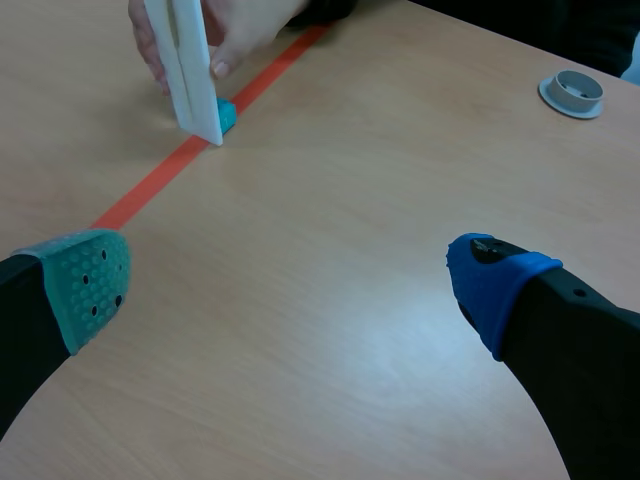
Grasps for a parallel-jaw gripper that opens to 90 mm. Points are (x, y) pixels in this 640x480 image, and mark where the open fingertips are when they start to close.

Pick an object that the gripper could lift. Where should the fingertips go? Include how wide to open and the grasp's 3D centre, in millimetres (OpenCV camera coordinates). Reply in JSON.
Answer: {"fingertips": [[542, 78], [602, 111]], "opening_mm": 82, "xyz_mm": [307, -179, 482]}

